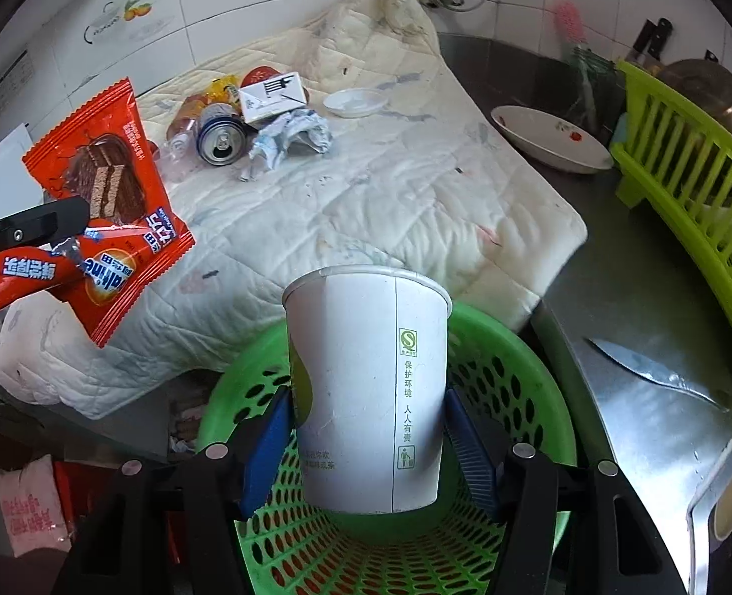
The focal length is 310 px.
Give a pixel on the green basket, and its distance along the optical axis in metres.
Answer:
(509, 374), 0.220 metres

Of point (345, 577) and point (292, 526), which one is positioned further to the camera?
point (292, 526)

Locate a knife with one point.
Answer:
[649, 369]

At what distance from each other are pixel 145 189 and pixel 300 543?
30.0 centimetres

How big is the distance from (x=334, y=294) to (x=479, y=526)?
0.27 meters

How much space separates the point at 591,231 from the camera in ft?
0.80

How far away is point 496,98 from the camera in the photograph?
1.587 feet

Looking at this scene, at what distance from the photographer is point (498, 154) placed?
29.9cm

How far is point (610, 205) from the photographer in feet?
0.90

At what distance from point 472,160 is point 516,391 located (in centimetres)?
23.4

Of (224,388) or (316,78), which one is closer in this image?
(224,388)

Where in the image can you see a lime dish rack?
(694,184)

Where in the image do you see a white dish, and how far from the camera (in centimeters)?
(549, 139), 35.8 centimeters

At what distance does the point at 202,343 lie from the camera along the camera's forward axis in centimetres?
23.9

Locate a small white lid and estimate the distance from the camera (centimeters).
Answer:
[356,101], 40.4 centimeters

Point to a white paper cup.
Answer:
(369, 389)

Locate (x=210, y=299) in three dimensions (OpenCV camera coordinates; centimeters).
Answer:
(-11.9, 0.0, 21.5)

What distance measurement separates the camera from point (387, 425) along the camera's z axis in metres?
0.09

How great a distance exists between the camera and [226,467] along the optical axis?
2.59 inches

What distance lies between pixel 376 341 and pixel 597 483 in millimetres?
80

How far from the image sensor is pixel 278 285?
0.22 metres

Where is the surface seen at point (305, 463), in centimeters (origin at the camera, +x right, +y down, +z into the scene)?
(-2.1, 5.6, 9.3)

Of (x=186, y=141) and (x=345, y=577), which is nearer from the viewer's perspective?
(x=345, y=577)
